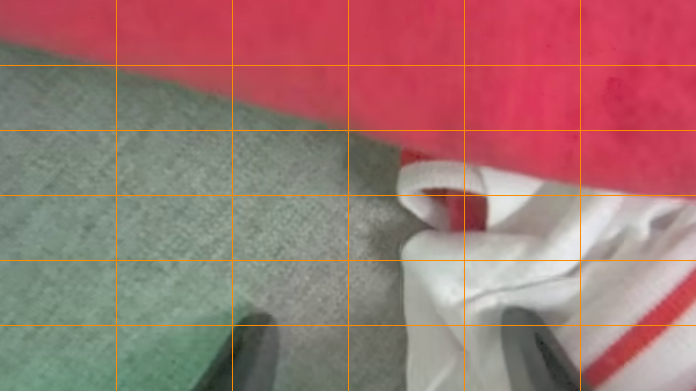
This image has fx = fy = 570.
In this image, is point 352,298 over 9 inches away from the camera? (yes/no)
no
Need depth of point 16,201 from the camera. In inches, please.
roughly 4.3 inches
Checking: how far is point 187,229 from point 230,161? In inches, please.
roughly 0.6 inches
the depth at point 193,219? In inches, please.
roughly 4.6 inches
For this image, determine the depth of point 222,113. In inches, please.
roughly 4.7 inches
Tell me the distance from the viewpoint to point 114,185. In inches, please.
roughly 4.5 inches
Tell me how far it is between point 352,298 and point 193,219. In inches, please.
roughly 1.4 inches
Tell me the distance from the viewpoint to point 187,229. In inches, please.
roughly 4.6 inches
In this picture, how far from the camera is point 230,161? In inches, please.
roughly 4.7 inches
